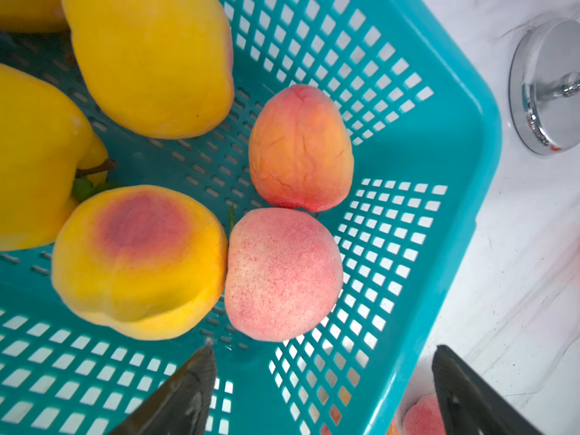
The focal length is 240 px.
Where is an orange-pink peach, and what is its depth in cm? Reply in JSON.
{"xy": [299, 146], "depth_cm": 13.1}
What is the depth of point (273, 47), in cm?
15.7
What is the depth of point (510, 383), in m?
0.337
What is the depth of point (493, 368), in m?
0.320
